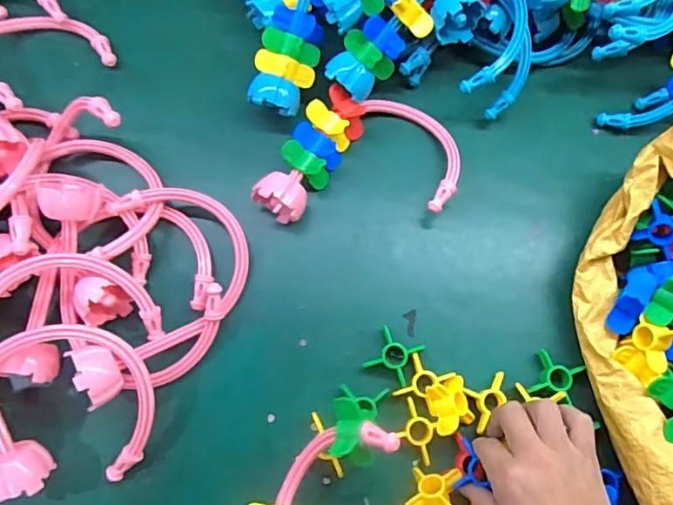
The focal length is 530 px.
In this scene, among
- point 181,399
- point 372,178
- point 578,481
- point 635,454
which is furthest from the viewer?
point 372,178

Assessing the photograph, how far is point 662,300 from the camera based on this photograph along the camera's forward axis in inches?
16.71

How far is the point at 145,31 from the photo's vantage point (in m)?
0.550

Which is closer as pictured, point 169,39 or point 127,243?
point 127,243

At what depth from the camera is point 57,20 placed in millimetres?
540

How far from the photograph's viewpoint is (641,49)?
534 mm

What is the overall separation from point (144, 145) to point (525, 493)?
453 mm

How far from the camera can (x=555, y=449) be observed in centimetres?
36.8

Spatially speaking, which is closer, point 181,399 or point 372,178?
point 181,399

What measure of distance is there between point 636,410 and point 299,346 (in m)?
0.292

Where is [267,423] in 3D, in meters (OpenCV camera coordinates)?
(-0.059, 0.148, 0.465)

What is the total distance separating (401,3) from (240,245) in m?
0.261

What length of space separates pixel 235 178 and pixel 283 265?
103 millimetres

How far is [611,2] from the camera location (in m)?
0.458

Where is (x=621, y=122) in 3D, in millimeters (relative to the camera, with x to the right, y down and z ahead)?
(286, -131, 511)

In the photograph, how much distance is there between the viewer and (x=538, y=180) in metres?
0.529

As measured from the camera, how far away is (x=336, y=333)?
488mm

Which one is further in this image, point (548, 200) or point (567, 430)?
point (548, 200)

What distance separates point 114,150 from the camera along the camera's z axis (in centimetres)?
52.1

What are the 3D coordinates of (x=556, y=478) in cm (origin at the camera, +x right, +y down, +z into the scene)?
(15.2, 15.6, 35.3)

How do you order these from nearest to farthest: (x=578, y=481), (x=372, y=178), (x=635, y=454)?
(x=578, y=481) < (x=635, y=454) < (x=372, y=178)

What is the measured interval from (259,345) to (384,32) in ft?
1.011

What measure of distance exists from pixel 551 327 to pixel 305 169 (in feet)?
0.887
